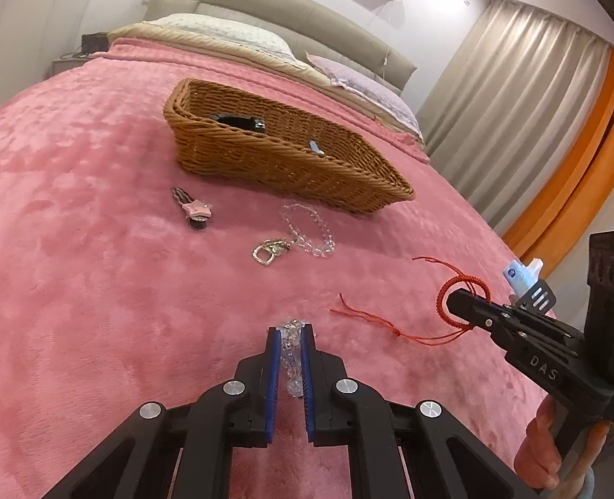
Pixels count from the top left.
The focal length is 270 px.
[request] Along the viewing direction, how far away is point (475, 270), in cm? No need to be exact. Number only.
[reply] 44
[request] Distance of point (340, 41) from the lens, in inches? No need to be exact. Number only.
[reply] 55
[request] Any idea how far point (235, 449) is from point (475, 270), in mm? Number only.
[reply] 493
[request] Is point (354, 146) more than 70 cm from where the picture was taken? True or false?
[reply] False.
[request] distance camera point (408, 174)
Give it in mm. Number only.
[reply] 760
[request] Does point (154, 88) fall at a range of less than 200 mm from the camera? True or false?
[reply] False.
